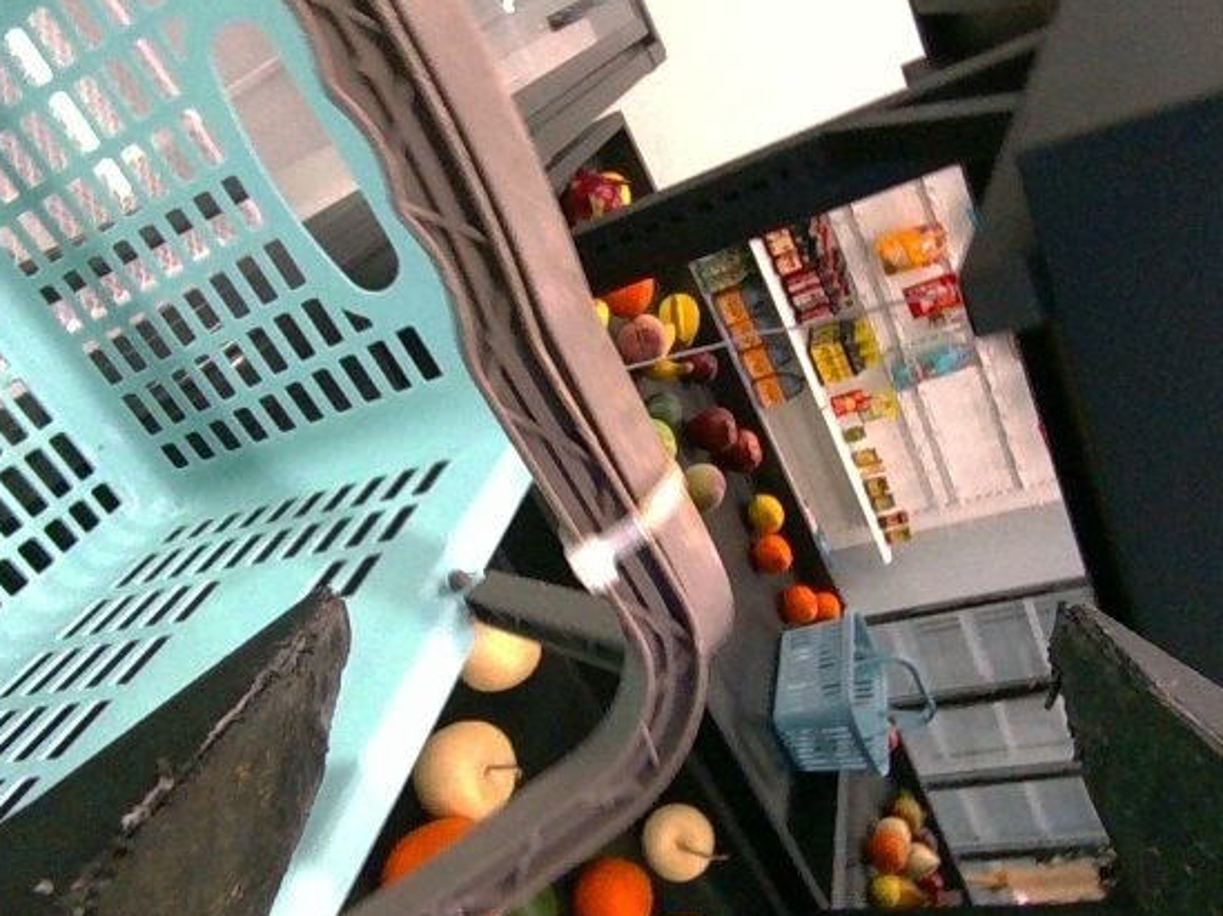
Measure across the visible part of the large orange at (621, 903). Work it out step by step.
Actual size ≈ 7.6 cm
Endpoints: (577, 888), (651, 913)
Size in pixels = √((651 − 577)² + (913 − 888)²) = 78 px
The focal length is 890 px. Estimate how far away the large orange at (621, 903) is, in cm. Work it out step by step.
Distance from the camera = focal length × actual size ÷ size in pixels = 890 × 7.6 ÷ 78 = 86.7 cm
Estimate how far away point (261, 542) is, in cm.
34.2
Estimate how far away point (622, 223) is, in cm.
75.0
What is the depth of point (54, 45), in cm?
32.4
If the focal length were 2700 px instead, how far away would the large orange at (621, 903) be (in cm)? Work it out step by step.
Distance from the camera = focal length × actual size ÷ size in pixels = 2700 × 7.6 ÷ 78 = 263.1 cm
